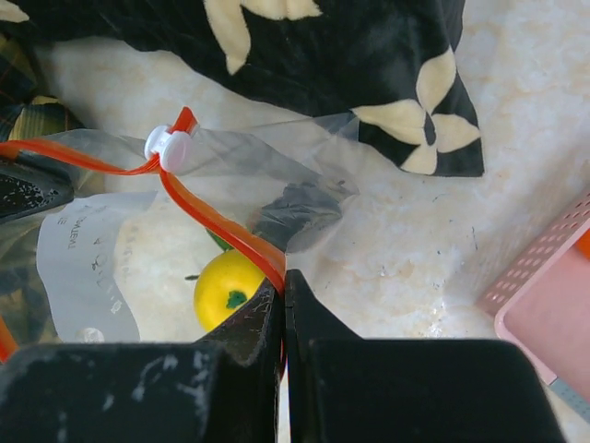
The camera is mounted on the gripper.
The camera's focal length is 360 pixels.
By my estimate, point (217, 80) is 36.4 centimeters from the camera.
Looking at point (137, 109) and point (489, 36), the camera sits closer to point (489, 36).
In this image, the depth of point (129, 291) is roughly 42.5 centimeters.
The estimated distance from point (217, 80) to point (481, 83) is 27.8 centimeters.
From the viewpoint of this photo, point (368, 206) is 39.2 centimeters away.
A straight line from point (129, 291) to point (489, 36) would be 49.3 centimeters long.
